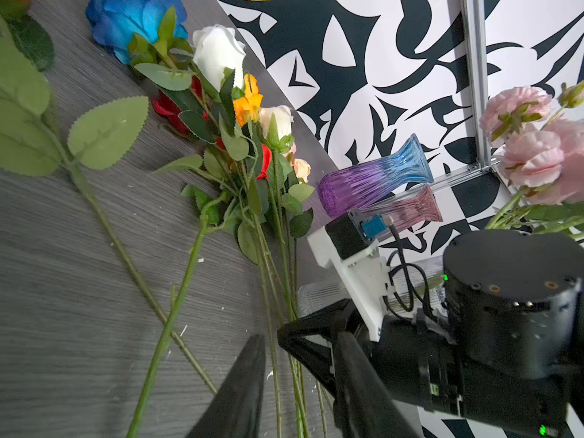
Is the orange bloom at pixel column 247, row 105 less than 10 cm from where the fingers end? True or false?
false
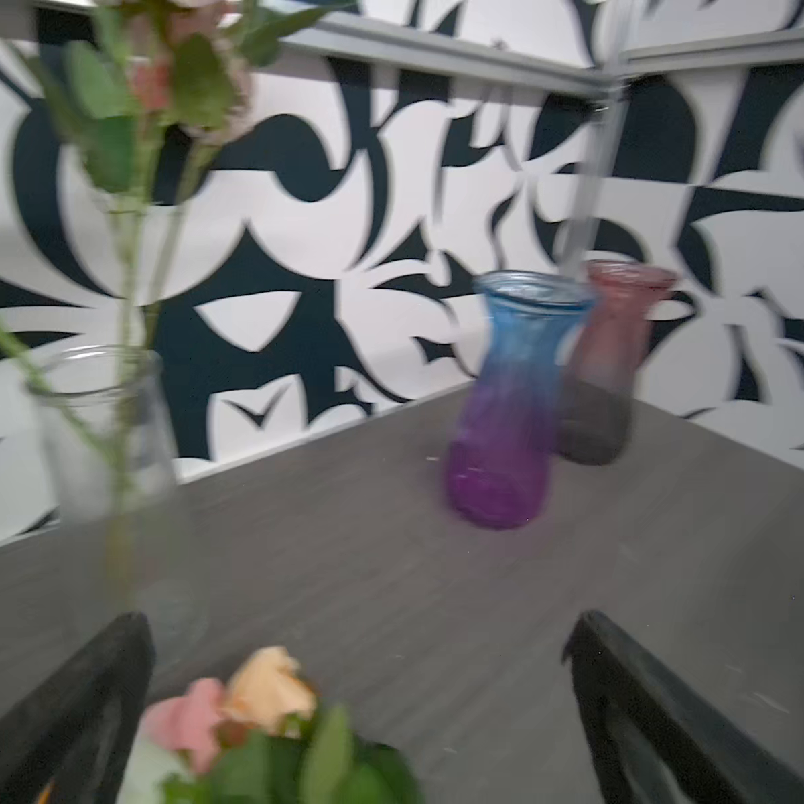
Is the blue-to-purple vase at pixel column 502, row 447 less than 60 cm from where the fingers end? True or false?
true
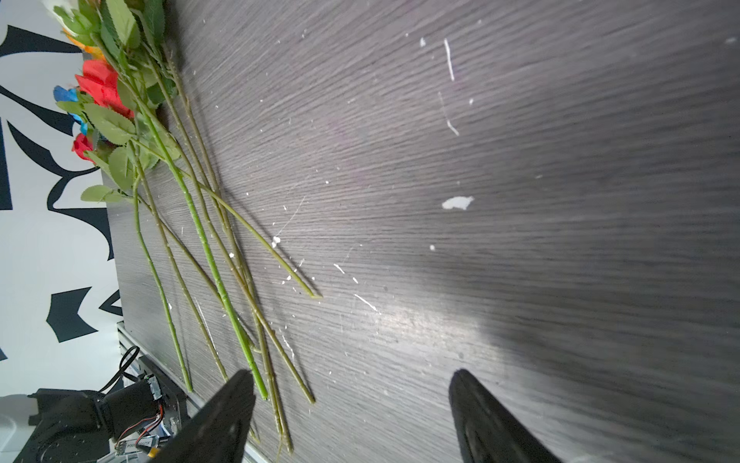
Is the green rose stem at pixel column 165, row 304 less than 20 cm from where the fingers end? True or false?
false
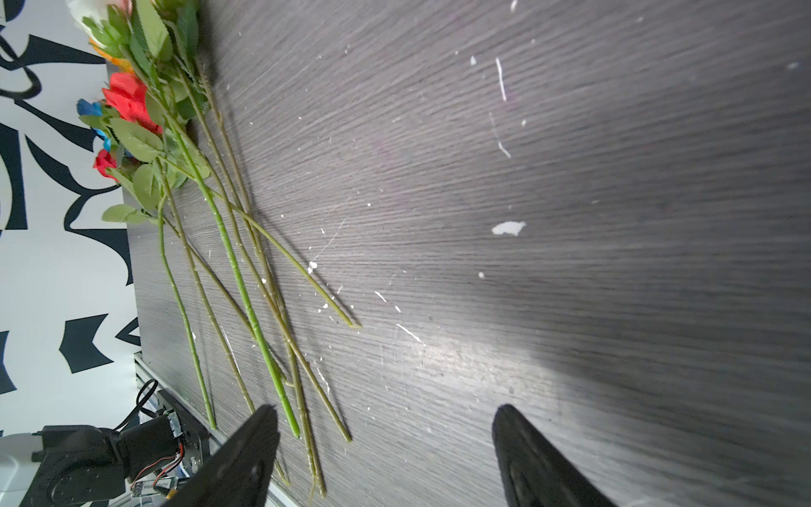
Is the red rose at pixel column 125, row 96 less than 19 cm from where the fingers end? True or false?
false
